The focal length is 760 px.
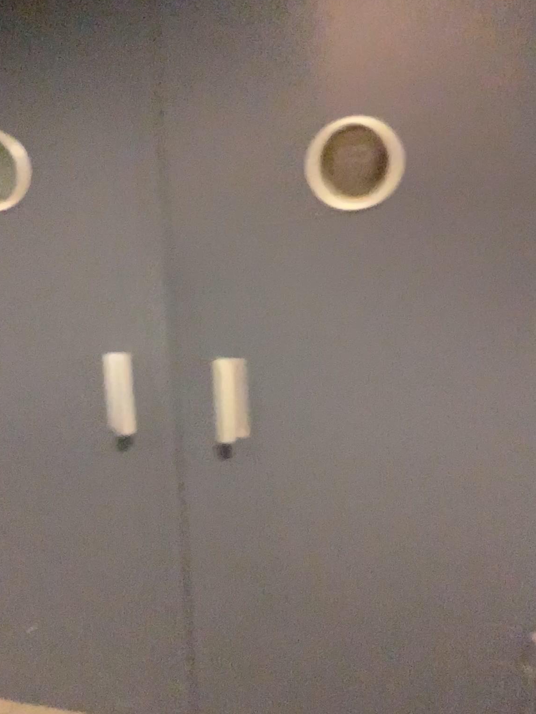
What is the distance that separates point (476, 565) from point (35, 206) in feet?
4.52

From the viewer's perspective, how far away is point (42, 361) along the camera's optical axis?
1.96m

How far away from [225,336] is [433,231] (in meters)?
0.54

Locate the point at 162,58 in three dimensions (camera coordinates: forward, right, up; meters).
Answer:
(1.68, -0.24, 0.67)

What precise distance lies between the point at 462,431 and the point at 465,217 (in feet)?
1.60

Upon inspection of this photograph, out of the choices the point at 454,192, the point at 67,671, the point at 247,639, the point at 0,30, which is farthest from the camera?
the point at 67,671

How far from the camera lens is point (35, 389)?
1.99 metres

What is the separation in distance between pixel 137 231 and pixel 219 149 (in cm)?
28

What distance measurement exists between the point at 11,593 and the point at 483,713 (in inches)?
52.0

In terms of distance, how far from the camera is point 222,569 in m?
2.01

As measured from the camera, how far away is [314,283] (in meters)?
1.75

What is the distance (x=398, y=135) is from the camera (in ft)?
5.35

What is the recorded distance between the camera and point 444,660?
1.94 m

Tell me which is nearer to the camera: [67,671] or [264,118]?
[264,118]

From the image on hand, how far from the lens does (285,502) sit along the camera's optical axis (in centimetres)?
192

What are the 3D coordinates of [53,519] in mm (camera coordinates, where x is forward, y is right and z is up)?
(2093, -594, -450)

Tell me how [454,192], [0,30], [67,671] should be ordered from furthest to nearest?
[67,671] > [0,30] > [454,192]

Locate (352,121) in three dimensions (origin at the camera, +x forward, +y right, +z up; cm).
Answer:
(162, 18, 50)

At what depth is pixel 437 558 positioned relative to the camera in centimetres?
187

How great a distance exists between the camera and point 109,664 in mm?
2181

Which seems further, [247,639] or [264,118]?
[247,639]

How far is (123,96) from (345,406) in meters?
0.88
